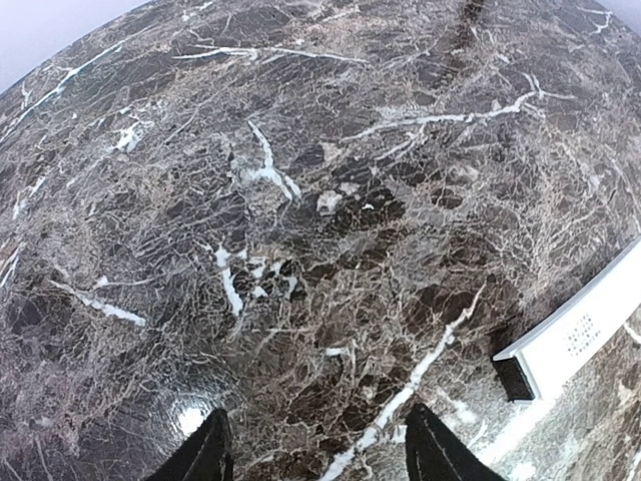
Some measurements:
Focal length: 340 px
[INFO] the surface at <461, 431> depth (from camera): 5.5 inches
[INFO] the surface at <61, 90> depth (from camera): 10.4 inches
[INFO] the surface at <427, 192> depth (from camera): 7.6 inches
